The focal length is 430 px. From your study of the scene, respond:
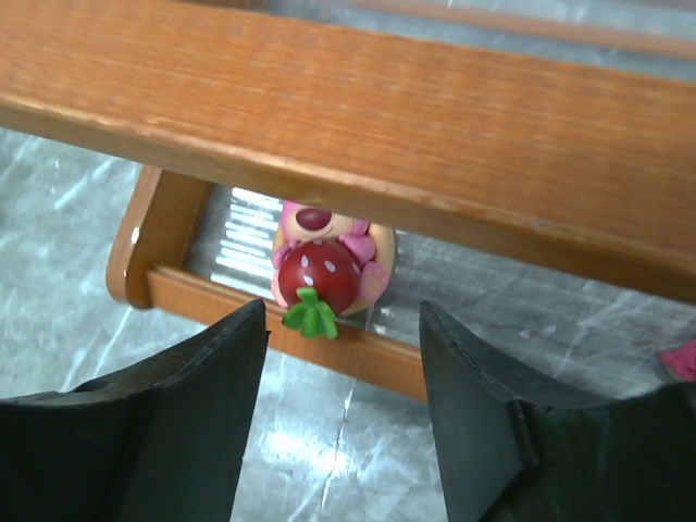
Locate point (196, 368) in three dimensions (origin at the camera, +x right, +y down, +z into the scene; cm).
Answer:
(-3.3, 2.2, 8.7)

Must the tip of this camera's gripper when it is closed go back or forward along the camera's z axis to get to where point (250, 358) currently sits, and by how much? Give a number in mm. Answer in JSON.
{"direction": "back", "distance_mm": 22}

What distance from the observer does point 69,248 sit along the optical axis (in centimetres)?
23.8

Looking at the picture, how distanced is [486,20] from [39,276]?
27.8 centimetres

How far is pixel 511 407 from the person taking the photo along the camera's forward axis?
61 mm

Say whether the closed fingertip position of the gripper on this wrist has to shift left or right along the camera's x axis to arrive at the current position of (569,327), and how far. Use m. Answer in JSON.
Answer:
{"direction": "right", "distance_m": 0.097}

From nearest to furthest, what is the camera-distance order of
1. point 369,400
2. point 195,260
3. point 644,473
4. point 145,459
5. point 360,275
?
point 644,473 < point 145,459 < point 360,275 < point 369,400 < point 195,260

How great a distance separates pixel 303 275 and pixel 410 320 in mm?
66

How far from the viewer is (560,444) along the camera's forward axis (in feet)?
0.16

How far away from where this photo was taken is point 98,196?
24.0 cm

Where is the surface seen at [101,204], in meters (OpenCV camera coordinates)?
(-0.143, -0.030, 0.239)

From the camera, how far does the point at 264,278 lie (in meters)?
0.21

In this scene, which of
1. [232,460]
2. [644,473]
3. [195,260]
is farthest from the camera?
[195,260]

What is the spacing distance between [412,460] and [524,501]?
0.14 meters

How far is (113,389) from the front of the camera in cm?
7.3

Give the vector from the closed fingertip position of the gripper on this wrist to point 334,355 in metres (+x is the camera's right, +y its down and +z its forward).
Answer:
(-0.004, 0.021, 0.026)

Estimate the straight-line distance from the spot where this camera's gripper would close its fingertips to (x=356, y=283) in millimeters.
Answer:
15

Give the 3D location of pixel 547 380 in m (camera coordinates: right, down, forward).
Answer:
(0.037, 0.023, 0.081)

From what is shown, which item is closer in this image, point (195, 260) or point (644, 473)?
point (644, 473)

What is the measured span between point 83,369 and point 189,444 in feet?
0.60

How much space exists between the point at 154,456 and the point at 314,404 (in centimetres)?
13.6

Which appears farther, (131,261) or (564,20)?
(564,20)

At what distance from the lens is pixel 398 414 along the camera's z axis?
19.2 cm

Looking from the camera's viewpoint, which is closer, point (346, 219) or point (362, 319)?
point (346, 219)

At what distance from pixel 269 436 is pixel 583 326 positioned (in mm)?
150

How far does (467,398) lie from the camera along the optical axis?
0.08 meters

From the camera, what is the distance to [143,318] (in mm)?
223
